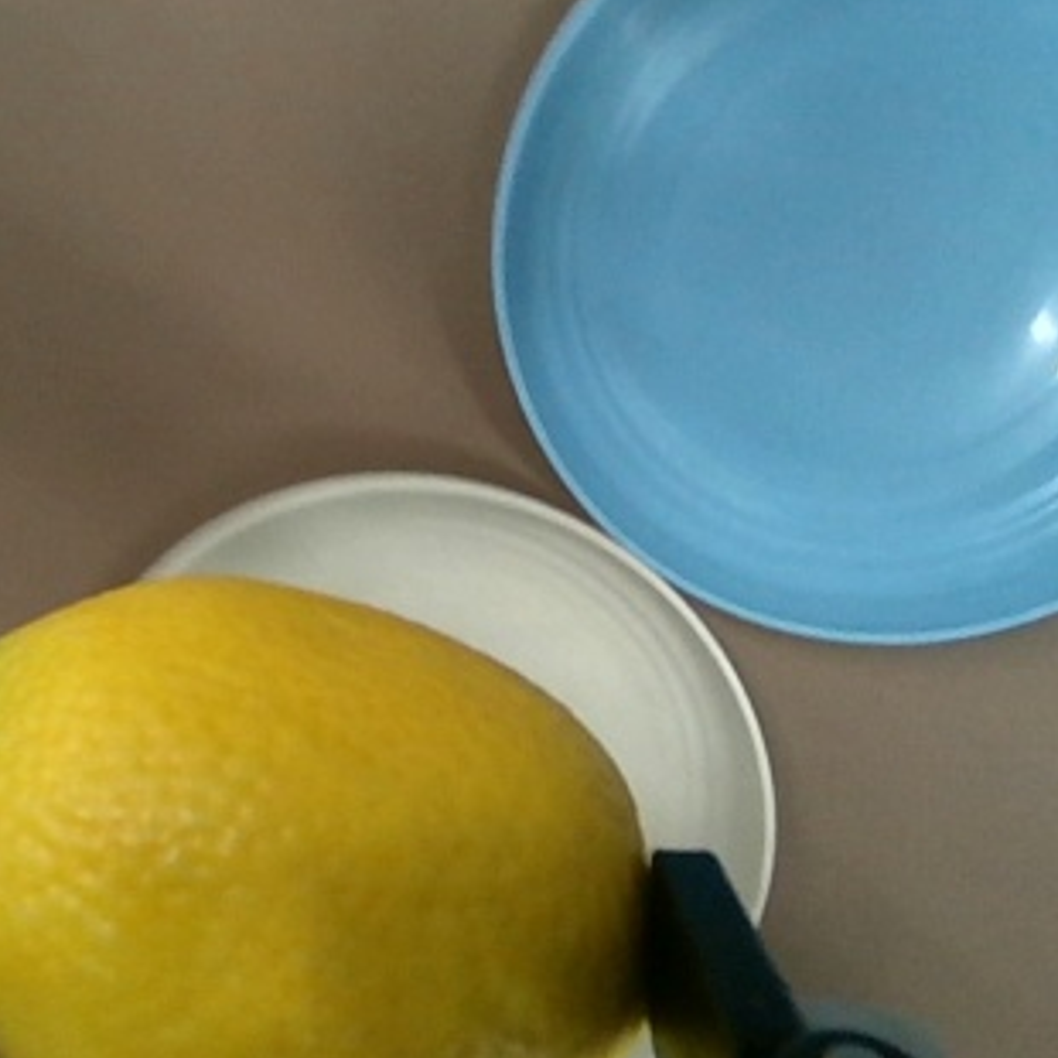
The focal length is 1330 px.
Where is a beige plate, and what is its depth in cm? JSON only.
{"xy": [646, 643], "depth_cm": 36.2}
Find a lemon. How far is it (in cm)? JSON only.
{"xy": [284, 899], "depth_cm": 12.2}
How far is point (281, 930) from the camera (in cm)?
12.2
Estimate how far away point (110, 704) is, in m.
0.132
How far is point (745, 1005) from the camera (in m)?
0.117
